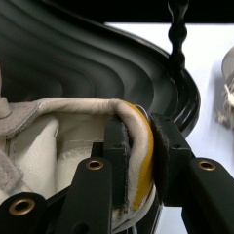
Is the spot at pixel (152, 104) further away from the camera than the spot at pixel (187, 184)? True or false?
True.
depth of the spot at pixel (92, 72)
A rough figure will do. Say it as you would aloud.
Twenty-one centimetres.
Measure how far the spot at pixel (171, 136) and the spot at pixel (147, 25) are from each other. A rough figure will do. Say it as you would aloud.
Forty-four centimetres.
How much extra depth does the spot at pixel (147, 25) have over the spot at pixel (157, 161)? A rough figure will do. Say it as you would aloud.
Thirty-eight centimetres.
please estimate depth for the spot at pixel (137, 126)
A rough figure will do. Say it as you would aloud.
Nine centimetres.
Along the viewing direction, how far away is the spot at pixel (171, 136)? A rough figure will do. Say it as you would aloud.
Eight centimetres.
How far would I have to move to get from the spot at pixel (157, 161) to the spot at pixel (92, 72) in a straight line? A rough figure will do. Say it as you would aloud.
Fourteen centimetres.
